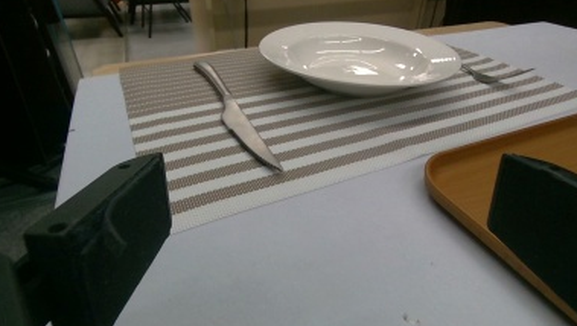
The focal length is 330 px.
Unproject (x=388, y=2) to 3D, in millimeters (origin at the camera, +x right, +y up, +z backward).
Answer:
(565, 902, -1829)

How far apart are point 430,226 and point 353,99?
0.172 m

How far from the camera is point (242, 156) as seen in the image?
0.819 feet

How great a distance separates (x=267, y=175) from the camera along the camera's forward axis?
0.231m

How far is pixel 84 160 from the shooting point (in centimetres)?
24.1

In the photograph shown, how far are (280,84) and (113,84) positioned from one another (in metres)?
0.178

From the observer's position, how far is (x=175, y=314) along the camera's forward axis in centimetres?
15.1

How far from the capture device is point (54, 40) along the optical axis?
1151 mm

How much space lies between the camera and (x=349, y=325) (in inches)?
5.79

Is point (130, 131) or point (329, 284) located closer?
point (329, 284)

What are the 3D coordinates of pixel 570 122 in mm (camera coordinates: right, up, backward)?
(247, 35, -283)

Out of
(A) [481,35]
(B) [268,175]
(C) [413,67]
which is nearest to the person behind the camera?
(B) [268,175]

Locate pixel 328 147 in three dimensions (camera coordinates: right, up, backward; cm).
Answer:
(3.1, 1.3, -26.2)

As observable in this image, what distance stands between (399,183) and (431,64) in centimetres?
18.4

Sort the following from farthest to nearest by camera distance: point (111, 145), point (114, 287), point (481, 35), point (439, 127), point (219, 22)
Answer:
point (219, 22) > point (481, 35) > point (439, 127) > point (111, 145) > point (114, 287)

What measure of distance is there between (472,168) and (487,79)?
0.200 meters

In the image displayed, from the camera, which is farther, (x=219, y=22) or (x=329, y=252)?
(x=219, y=22)

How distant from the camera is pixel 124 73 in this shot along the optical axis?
0.376 m

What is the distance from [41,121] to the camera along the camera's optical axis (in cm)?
122.2

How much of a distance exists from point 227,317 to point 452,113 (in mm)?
273

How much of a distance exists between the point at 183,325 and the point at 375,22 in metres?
1.988

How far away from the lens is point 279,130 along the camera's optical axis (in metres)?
0.280

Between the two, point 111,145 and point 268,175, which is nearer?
point 268,175
